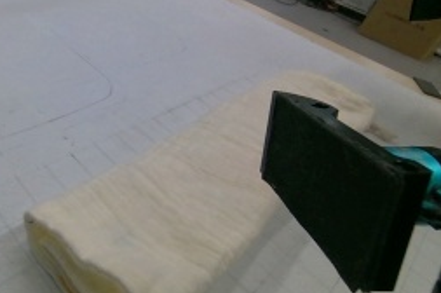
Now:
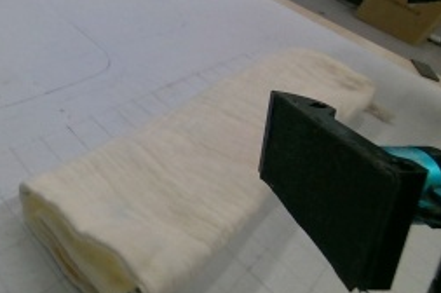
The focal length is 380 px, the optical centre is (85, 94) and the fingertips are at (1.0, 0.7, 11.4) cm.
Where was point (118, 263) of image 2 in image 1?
[120, 291]
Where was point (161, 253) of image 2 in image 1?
[162, 280]
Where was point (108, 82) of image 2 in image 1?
[111, 109]
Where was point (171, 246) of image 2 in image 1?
[172, 273]
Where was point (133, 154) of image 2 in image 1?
[135, 181]
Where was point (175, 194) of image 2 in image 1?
[176, 220]
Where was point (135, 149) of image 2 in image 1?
[136, 175]
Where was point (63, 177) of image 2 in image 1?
[66, 204]
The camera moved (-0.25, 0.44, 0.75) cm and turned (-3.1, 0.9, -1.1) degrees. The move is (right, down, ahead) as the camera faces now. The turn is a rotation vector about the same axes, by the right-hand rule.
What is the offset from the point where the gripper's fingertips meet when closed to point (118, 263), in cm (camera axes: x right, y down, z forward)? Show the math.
Same point in image 1: (120, 291)
Lens distortion: small
Without the rotation = (120, 291) rotated by (3.1, -0.9, 1.1) degrees = (110, 266)
Shift in x = 110 - 118 = -8 px, too small to triangulate
Depth: about 13.3 cm
Right of the camera = (x - centre x) * depth / focal length = (118 - 85) * 13.3 / 380 = 1.2 cm
Down from the camera = (y - centre y) * depth / focal length = (263 - 94) * 13.3 / 380 = 5.9 cm
From the fingertips = (right, down, depth) - fingertips = (1.2, 5.9, 13.3) - (1.0, 0.7, 11.4) = (0.2, 5.2, 1.9) cm
Would the fingertips close on that exact spot? no
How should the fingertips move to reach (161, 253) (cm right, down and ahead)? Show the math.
Same point in image 1: (162, 280)
Lens distortion: small
Without the rotation = (162, 280) rotated by (3.1, -0.9, 1.1) degrees = (151, 256)
Shift in x = 151 - 161 = -10 px
Pixels from centre = 151 - 85 = 66 px
Depth = (focal length * move right - pixels from centre * move ahead) / shift = (380 * (-0.25) - 66 * 0.75) / (-10) = (-95 - 49.5) / (-10) = -144.5 / (-10) = 14.4 cm
Right of the camera = (x - centre x) * depth / focal length = (161 - 85) * 14.4 / 380 = 2.9 cm
Down from the camera = (y - centre y) * depth / focal length = (253 - 94) * 14.4 / 380 = 6.0 cm
From the fingertips = (right, down, depth) - fingertips = (2.9, 6.0, 14.4) - (1.0, 0.7, 11.4) = (1.9, 5.3, 3.0) cm
Would the fingertips close on that exact spot? no
